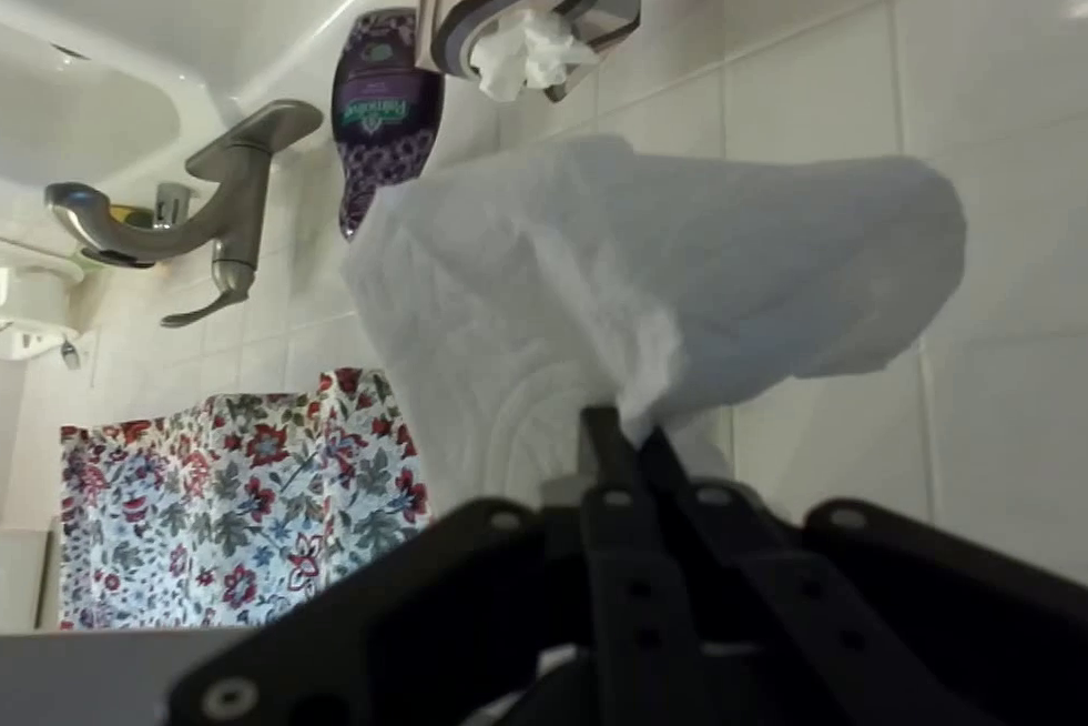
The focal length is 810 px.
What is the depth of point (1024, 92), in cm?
44.6
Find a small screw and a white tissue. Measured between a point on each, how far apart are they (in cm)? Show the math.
Small screw: pixel (230, 698), depth ≈ 8.5 cm
White tissue: pixel (525, 54), depth ≈ 53.1 cm
Difference in the image plane ≈ 24.5 cm
Depth difference = 53.1 - 8.5 = 44.6 cm
Distance = sqrt(difference in the image plane^2 + depth difference^2) = sqrt(24.5^2 + 44.6^2) = 50.9 cm
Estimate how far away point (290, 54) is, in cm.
84.2
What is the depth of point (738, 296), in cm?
16.1
